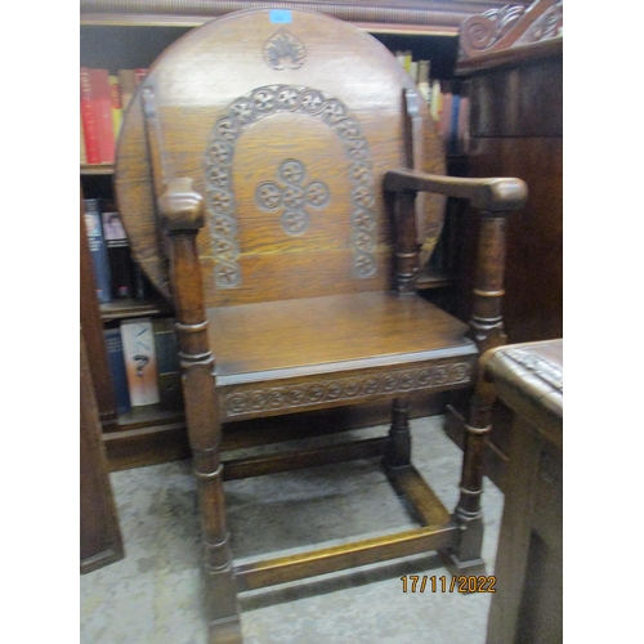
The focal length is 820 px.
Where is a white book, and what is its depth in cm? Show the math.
Location: (141, 361)
Endpoints: (135, 320), (144, 403)
Span in pixels = √((144 - 135)² + (403 - 320)²) = 83 px
Actual span ≈ 20.5 cm
Distance from the camera = focal length · actual span / span in pixels = 820 · 20.5 / 83 = 202.5 cm
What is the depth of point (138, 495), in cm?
191.6
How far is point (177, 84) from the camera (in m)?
1.647
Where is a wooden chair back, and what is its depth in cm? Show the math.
Location: (276, 156)
Endpoints: (121, 138), (443, 171)
Span in pixels = √((443 - 121)² + (171 - 138)²) = 324 px
Actual span ≈ 67.6 cm
Distance from the camera = focal length · actual span / span in pixels = 820 · 67.6 / 324 = 171.1 cm
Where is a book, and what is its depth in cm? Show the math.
Location: (98, 249)
Endpoints: (90, 198), (106, 300)
Span in pixels = √((106 - 90)² + (300 - 198)²) = 103 px
Actual span ≈ 23.8 cm
Distance from the camera = focal length · actual span / span in pixels = 820 · 23.8 / 103 = 189.5 cm
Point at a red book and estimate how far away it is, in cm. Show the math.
Location: (89, 119)
Endpoints: (83, 67), (93, 162)
Span in pixels = √((93 - 83)² + (162 - 67)²) = 96 px
Actual span ≈ 21.4 cm
Distance from the camera = focal length · actual span / span in pixels = 820 · 21.4 / 96 = 182.8 cm
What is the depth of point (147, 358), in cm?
200.5
